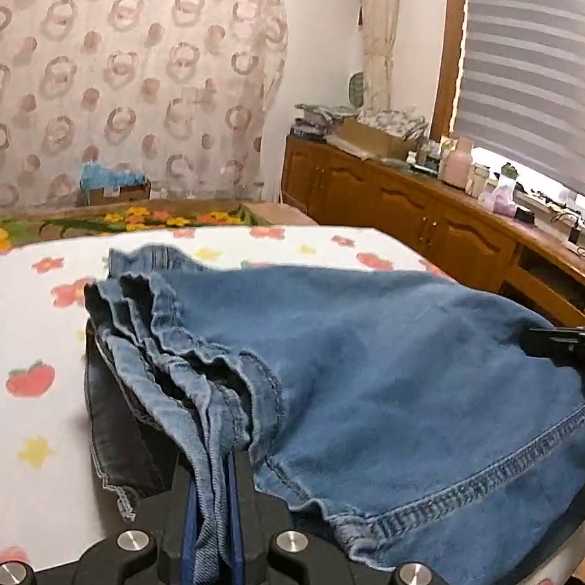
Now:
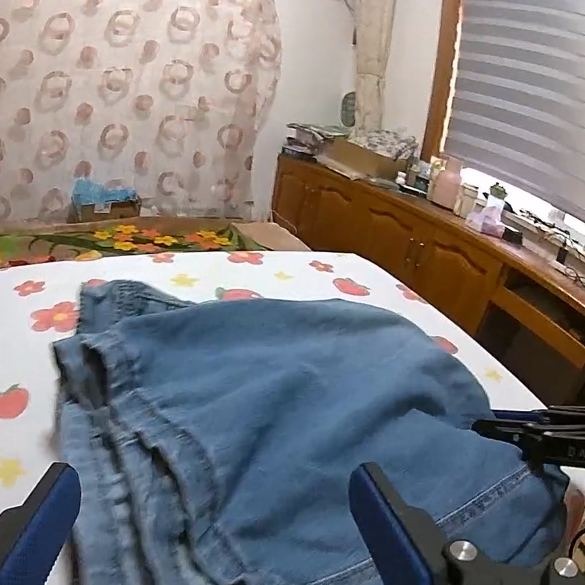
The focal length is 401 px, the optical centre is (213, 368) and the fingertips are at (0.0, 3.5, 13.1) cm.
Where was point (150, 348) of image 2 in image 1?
[189, 300]
